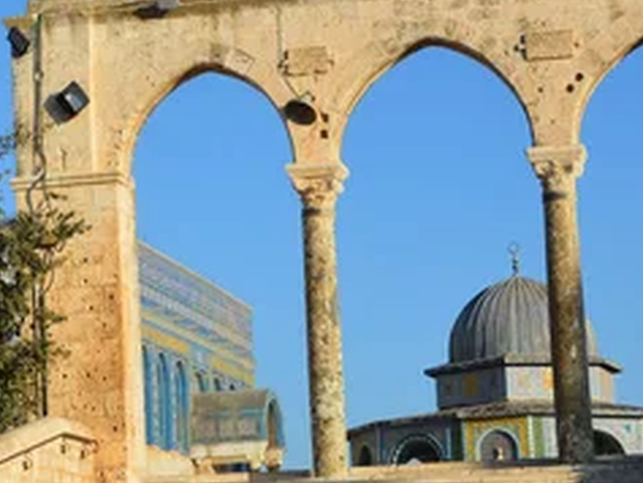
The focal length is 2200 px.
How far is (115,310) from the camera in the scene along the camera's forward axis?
66.3ft

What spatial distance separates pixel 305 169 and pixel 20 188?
2.71m

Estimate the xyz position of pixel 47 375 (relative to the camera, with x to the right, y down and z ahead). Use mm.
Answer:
(-2533, 1246, 20248)

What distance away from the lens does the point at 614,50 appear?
19.7 meters

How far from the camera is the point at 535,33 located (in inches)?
783

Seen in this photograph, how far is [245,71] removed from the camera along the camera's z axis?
20395 millimetres

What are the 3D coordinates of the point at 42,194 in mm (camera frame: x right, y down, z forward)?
(-2619, -444, 20493)

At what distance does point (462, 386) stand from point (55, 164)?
83.0 ft

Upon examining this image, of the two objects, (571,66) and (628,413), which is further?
(628,413)

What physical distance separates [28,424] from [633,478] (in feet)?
16.3

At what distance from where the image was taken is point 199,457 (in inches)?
1629

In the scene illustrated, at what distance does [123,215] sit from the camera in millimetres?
20419

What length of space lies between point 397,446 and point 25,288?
23780 mm

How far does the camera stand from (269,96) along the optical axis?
2034 cm

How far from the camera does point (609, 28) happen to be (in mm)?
19784

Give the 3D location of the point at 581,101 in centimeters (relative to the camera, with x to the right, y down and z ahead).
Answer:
(231, -124, 1972)

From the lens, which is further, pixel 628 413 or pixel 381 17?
pixel 628 413

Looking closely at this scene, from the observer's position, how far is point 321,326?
785 inches

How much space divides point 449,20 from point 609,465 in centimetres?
448

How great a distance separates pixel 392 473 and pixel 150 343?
2126cm
